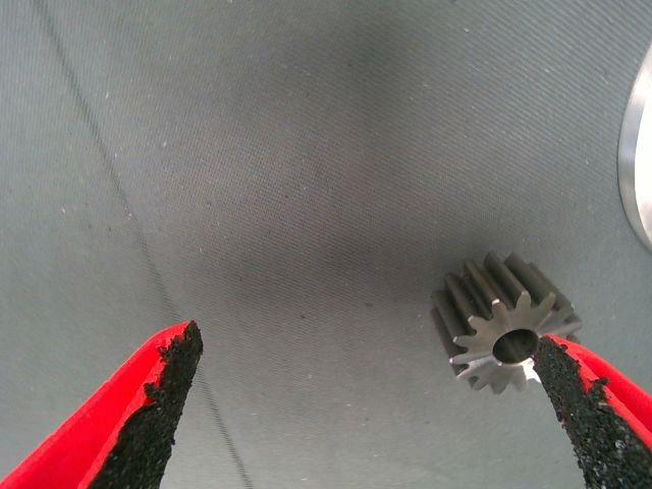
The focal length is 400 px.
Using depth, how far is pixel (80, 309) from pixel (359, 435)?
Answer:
12.4 centimeters
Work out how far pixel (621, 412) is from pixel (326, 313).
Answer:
9.2 centimeters
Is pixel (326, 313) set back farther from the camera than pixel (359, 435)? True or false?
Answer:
false
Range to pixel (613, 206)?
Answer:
13.0 centimeters
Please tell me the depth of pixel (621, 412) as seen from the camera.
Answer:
6.8 centimeters
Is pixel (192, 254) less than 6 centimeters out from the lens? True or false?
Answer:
false
